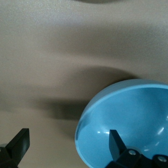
Along the gripper's pointing direction, would the blue bowl at pixel (147, 112) lie beyond a 1 centimeter advance?
1. Yes 2. No
1
On which side, left or right, of the fingers is the blue bowl at pixel (147, 112)?
1. left 2. right
2
how much up/down does the arm need to go, in the tool frame, to face the blue bowl at pixel (147, 112) straight on
1. down 2 centimeters 2. up 2 centimeters
2
